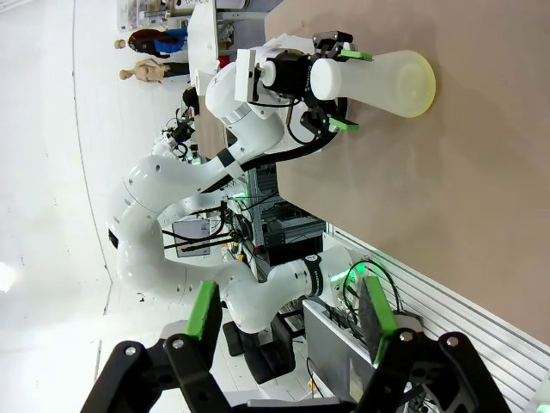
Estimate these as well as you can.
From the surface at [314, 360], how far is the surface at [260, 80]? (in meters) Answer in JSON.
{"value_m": 1.097}
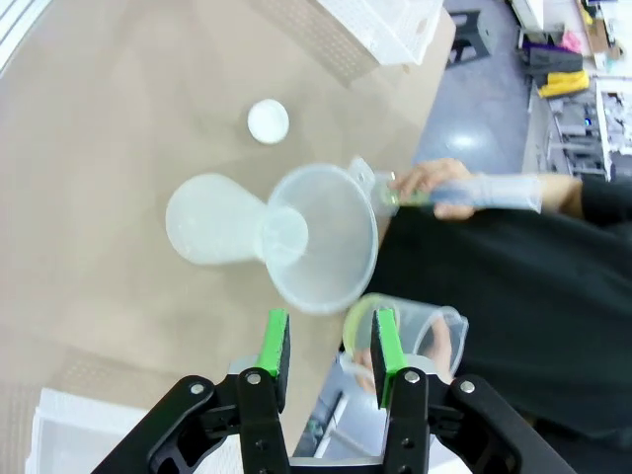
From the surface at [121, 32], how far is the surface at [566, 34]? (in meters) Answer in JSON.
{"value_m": 3.648}
